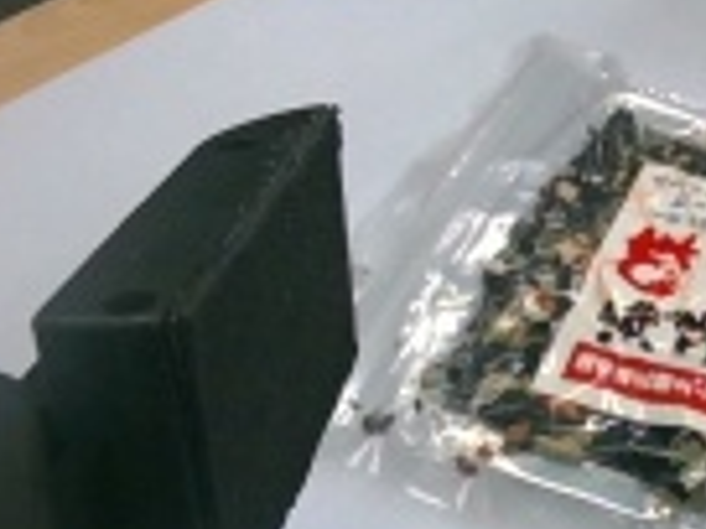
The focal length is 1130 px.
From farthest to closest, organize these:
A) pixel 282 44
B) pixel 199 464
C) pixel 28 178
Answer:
pixel 282 44
pixel 28 178
pixel 199 464

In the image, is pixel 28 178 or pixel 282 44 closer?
pixel 28 178

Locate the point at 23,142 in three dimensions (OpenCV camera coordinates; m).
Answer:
(-0.107, -0.042, 0.417)

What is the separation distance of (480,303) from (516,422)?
43mm

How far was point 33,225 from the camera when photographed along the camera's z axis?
38.8 cm

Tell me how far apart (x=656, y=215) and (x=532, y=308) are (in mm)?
53

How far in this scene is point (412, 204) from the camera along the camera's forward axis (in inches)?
14.36

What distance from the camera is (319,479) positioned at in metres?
0.31

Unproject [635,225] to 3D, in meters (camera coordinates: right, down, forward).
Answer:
(0.086, -0.012, 0.336)

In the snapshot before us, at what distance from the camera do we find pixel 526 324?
316mm

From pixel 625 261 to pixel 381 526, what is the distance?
0.10m

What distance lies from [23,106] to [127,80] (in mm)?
35

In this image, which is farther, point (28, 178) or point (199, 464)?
point (28, 178)

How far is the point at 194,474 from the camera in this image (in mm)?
81

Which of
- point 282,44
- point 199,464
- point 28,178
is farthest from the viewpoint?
point 282,44

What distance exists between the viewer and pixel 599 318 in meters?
0.31

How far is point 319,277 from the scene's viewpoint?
0.10m

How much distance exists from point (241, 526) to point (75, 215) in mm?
315

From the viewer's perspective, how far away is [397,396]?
0.31m

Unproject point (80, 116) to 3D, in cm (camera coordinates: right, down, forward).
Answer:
(-9.1, -5.2, 42.5)

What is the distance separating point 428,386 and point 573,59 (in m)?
0.16

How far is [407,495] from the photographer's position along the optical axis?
30.0cm

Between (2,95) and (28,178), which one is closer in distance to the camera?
(28,178)
